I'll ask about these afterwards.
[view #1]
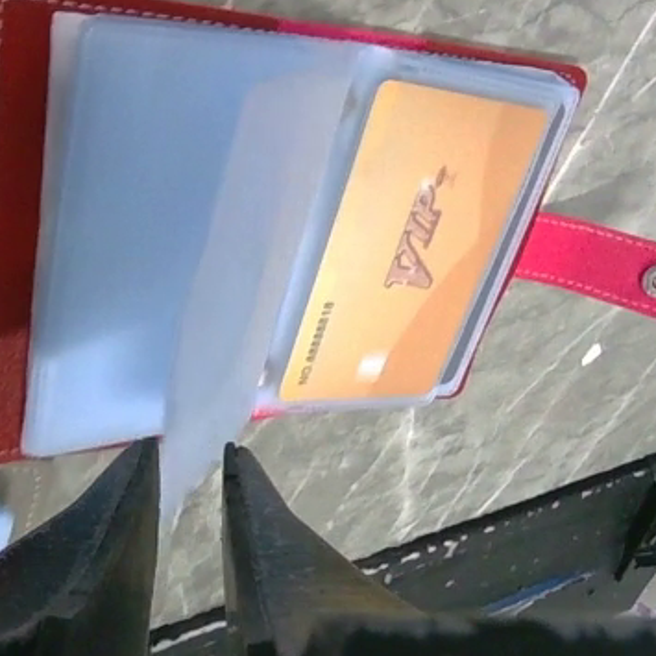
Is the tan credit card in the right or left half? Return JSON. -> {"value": "right"}
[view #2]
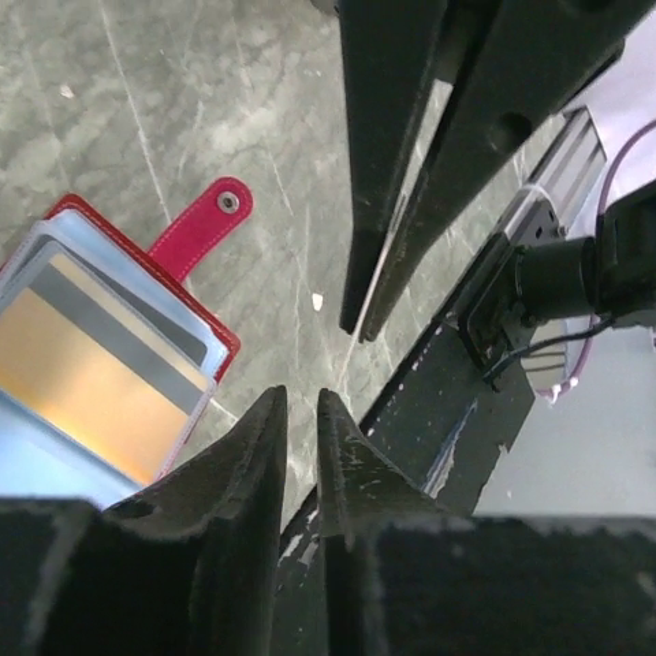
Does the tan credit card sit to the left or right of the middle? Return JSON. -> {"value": "left"}
